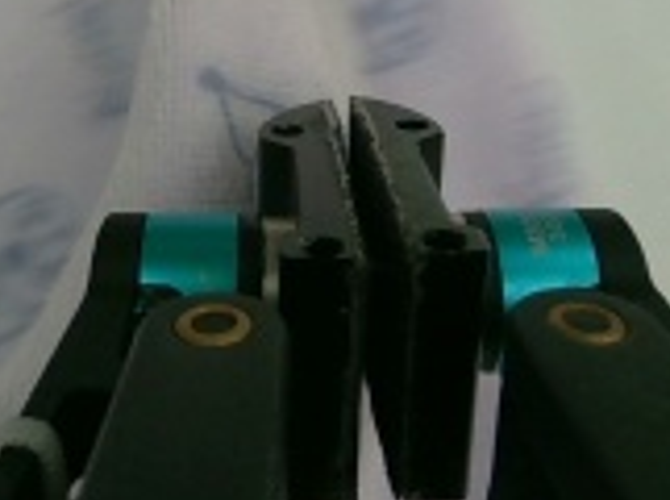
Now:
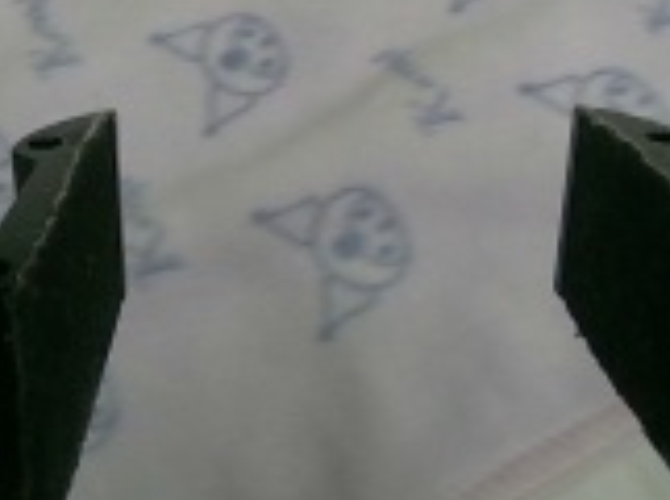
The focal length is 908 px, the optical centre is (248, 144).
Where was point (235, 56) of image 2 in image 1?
[16, 252]
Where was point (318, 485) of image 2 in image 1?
out of view
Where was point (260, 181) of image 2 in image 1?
hidden
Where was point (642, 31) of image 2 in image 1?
hidden
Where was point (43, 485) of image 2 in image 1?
on the gripper
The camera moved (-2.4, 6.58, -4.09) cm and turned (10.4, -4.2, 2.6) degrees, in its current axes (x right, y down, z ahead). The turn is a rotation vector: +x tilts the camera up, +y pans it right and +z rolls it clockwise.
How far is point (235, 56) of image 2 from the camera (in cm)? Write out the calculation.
Match in image 1: (16, 252)
Lens distortion: small
Corrected for the turn = (16, 252) rotated by (-10.4, 4.2, -2.6) degrees = (87, 431)
Parallax in y = 431 - 56 = 375 px
Pixels from centre = 431 - 144 = 287 px
Depth = (focal length × move down - pixels from centre × move ahead) / parallax = (908 × 6.58 - 287 × (-4.09)) / 375 = (5974.64 - (-1173.83)) / 375 = 7148.47 / 375 = 19.1 cm
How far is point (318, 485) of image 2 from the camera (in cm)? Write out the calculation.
Match in image 1: out of view, so can't triangulate
Depth by eye ≈ 15.0 cm
